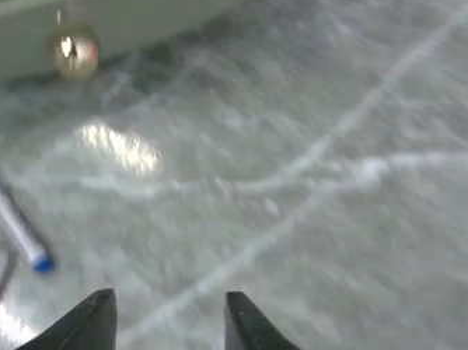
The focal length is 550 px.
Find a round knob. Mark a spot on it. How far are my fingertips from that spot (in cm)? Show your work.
Where the fingertips would meet: pixel (167, 303), depth: about 14.9 cm
Round knob: pixel (72, 42), depth: about 23.5 cm
Forward = object depth - fingertip depth = 23.5 - 14.9 = 8.6 cm
Right of the fingertips: about -4.4 cm
Down from the fingertips: about -10.1 cm
Straight-line distance = sqrt(forward^2 + right^2 + down^2) = sqrt(8.6^2 + (-4.4)^2 + (-10.1)^2) = 14.0 cm
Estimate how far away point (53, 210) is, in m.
0.300
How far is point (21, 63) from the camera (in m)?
0.260
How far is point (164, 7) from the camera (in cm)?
23.6
